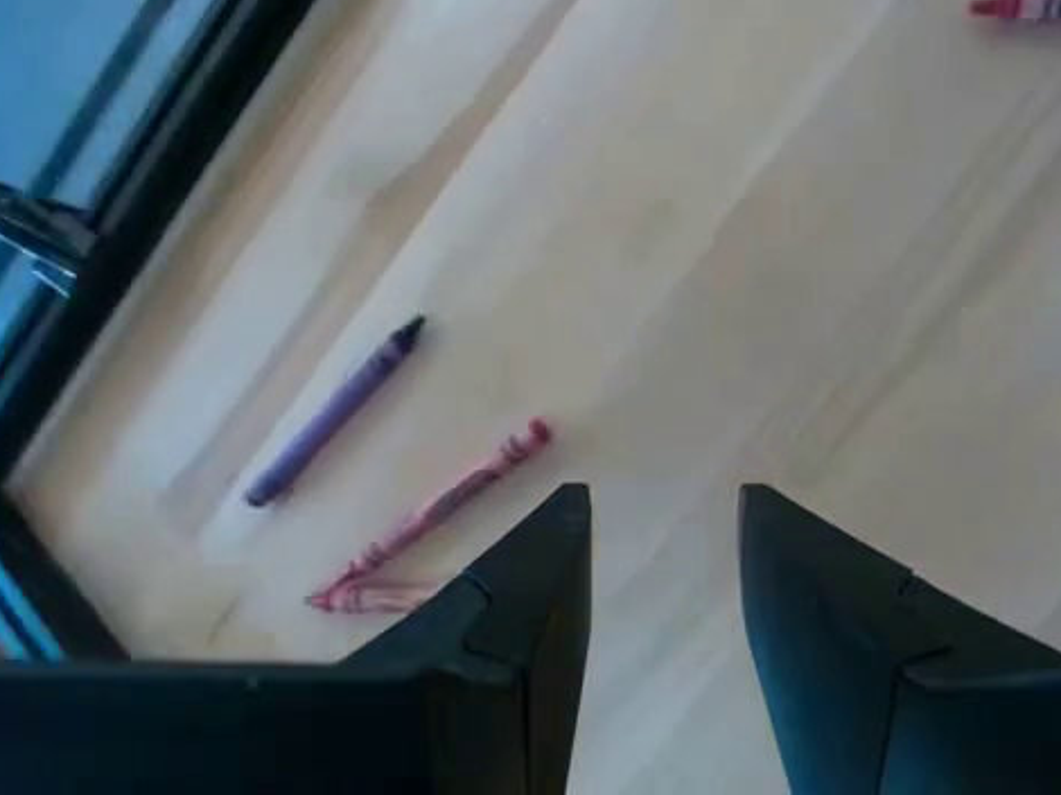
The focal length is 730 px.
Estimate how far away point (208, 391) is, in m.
0.277
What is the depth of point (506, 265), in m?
0.243
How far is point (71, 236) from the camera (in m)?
0.271
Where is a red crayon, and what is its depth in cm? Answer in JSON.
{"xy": [353, 595], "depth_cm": 24.7}
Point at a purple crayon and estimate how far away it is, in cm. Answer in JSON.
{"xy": [357, 389], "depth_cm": 25.3}
